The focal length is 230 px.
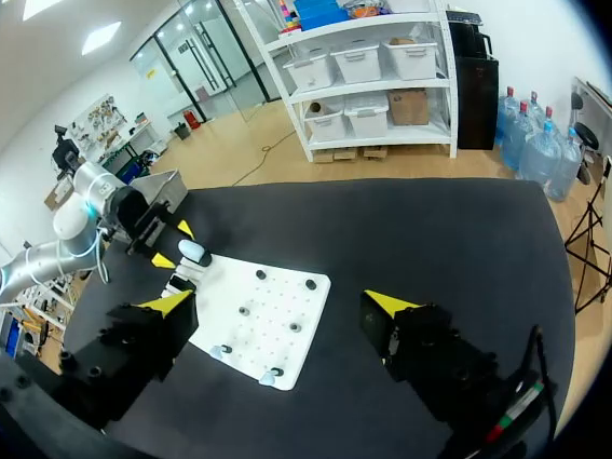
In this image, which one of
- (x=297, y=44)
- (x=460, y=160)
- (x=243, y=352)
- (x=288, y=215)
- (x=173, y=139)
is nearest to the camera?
(x=243, y=352)

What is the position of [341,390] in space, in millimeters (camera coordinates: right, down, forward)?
(43, 179, 205)

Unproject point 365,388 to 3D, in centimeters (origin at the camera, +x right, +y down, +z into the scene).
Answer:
(6.8, 17.3, 19.9)

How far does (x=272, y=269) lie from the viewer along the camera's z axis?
0.333 m

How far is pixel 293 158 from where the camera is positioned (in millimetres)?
1908

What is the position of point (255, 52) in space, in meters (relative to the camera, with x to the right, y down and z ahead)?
(-0.698, -2.608, 2.560)

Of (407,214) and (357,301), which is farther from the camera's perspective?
(407,214)

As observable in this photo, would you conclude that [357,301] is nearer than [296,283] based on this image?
Yes

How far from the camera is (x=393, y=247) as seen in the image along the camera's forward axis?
297 mm

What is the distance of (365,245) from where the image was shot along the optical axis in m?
0.315

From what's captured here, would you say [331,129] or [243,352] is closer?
[243,352]

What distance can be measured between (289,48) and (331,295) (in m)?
1.953

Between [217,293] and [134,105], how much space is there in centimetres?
434.2

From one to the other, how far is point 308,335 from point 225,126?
137.99 inches

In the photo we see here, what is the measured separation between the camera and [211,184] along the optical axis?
209.3cm

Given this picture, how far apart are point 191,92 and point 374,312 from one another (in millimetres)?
4480

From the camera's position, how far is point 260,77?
9.442 feet

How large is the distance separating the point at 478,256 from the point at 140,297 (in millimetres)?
612

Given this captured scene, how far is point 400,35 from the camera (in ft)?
3.574

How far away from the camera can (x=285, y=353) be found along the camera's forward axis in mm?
247

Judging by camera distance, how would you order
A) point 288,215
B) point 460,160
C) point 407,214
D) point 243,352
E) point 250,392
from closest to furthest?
point 250,392 → point 243,352 → point 407,214 → point 288,215 → point 460,160

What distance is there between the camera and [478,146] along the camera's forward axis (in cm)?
124.1

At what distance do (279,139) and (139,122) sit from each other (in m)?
2.849
